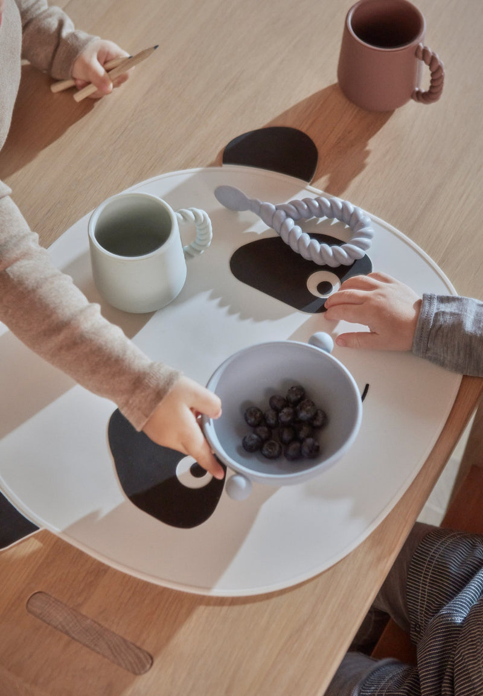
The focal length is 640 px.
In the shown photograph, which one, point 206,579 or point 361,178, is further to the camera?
point 361,178

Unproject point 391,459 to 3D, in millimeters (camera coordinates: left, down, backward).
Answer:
(-142, 105, -608)

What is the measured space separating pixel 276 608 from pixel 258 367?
211 mm

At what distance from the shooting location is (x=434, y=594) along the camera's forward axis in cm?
76

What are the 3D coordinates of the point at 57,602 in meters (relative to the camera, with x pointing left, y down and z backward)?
(0.16, 0.23, -0.57)

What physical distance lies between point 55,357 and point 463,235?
468 mm

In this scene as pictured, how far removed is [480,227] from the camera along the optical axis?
28.9 inches

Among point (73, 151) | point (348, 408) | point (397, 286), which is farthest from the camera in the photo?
point (73, 151)

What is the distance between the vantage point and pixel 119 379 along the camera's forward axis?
0.56 meters

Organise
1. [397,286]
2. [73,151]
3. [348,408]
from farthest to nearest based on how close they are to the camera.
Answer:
[73,151], [397,286], [348,408]

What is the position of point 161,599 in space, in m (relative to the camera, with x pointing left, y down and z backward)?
(0.07, 0.22, -0.56)

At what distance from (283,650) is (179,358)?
0.29m

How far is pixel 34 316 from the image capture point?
1.89 feet

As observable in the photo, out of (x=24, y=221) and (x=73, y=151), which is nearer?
(x=24, y=221)

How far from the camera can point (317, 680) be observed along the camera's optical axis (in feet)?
1.73

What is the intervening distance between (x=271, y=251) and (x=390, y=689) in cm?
49

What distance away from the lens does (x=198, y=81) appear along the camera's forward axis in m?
0.84

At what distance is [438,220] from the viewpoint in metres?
0.74

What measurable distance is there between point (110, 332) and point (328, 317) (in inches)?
9.1

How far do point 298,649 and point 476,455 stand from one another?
462 millimetres

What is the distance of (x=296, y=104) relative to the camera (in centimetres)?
83

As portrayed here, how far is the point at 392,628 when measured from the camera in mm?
785
